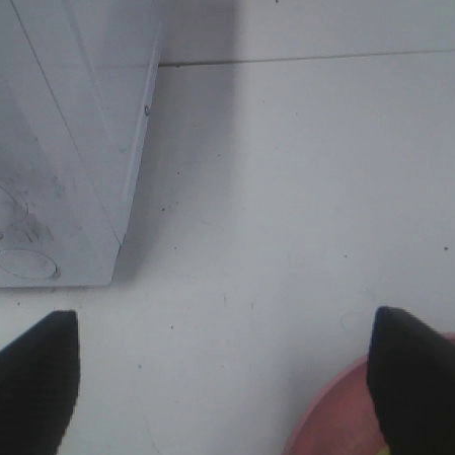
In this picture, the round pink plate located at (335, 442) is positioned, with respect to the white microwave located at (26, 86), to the right.
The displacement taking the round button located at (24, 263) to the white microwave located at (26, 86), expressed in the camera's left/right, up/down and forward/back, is 3.7 cm right, 8.4 cm up and 9.3 cm back.
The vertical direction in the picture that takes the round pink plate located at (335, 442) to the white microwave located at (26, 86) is up.
